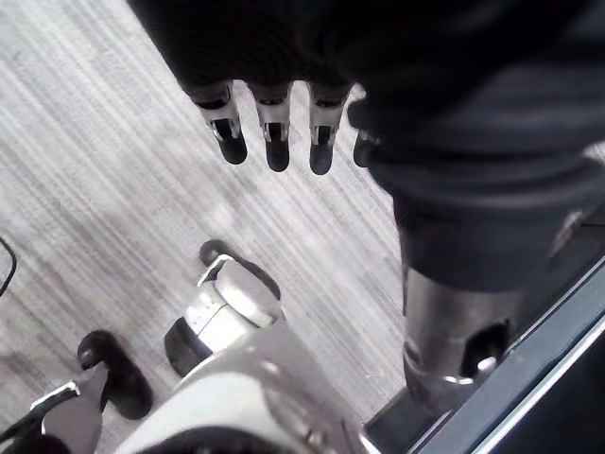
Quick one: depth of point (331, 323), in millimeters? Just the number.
607
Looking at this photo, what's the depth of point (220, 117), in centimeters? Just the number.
13.5
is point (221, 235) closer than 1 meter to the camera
yes
